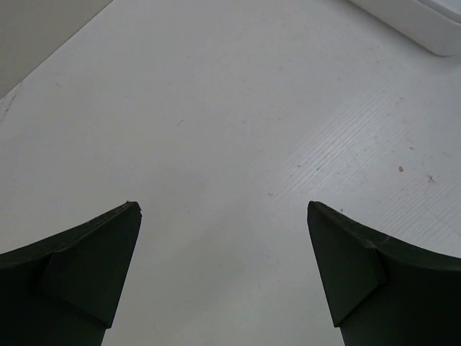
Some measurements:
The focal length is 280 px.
Report the distance the white tray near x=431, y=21 lies ahead of the fingertips along the gripper's heading. Give it in centimetres.

Roughly 21.2 centimeters.

In which lateral direction, left or right, does the white tray sit relative to the gripper?

Right.

